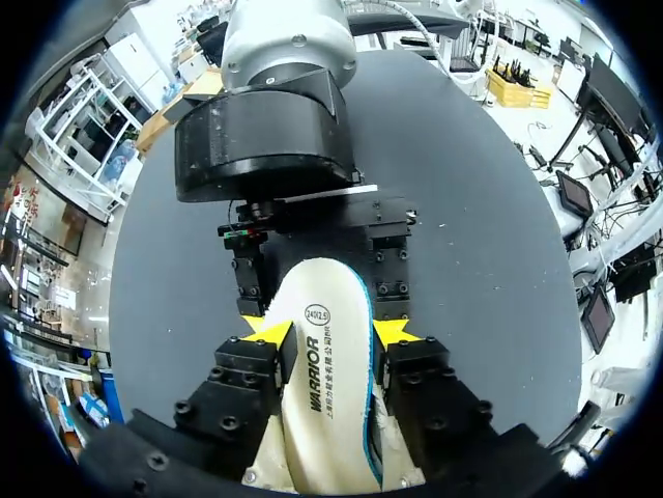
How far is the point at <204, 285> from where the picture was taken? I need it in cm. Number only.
19.7
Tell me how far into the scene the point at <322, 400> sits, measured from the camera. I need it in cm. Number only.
8.3
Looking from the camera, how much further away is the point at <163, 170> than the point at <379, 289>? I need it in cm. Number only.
18.7
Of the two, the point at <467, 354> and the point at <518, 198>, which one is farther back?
point at <518, 198>
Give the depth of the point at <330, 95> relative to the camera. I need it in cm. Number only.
8.6
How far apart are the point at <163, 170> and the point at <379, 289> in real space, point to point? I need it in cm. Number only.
43.7
